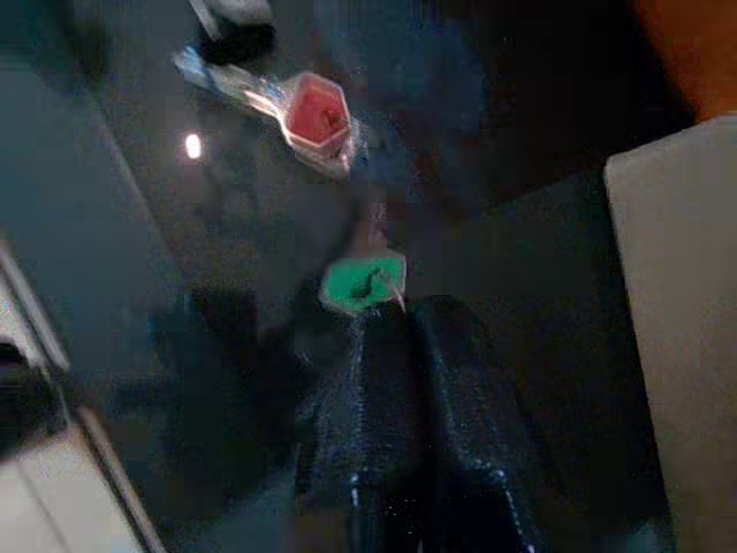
depth from camera for the green tag at (363, 282)

110 mm

How far from the camera would you say the spot at (388, 402) is?

63 mm

Give the 3D distance separating the green tag at (363, 282) and the spot at (420, 380).

43 mm

camera to the spot at (675, 196) distance pls

146 mm

Can you see whether the spot at (60, 39) or the spot at (400, 388) is farther from the camera?

the spot at (60, 39)

Given the spot at (420, 380) and the spot at (666, 482), return the one closer to the camera.

the spot at (420, 380)

